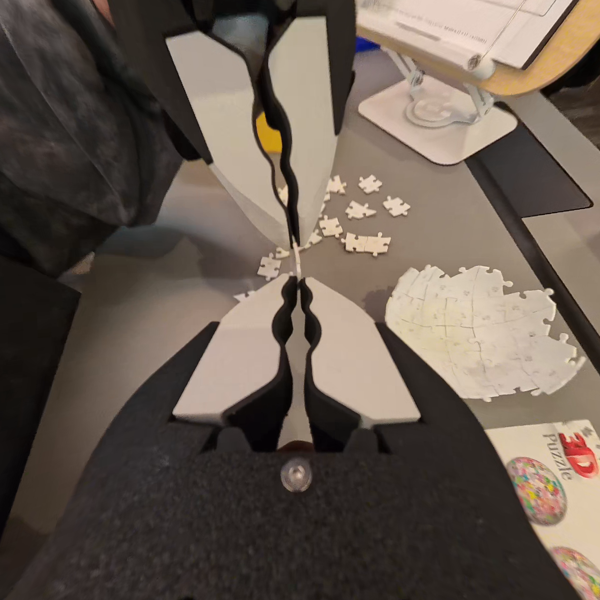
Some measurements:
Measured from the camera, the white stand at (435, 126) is 41.9 cm away.
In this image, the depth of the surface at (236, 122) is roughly 10.6 cm.
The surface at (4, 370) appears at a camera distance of 26.5 cm.
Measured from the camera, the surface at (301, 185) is 12.3 cm away.
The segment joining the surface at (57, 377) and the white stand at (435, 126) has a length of 65.0 cm.
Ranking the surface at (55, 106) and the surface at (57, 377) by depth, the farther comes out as the surface at (57, 377).
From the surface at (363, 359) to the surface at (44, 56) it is 25.1 cm.
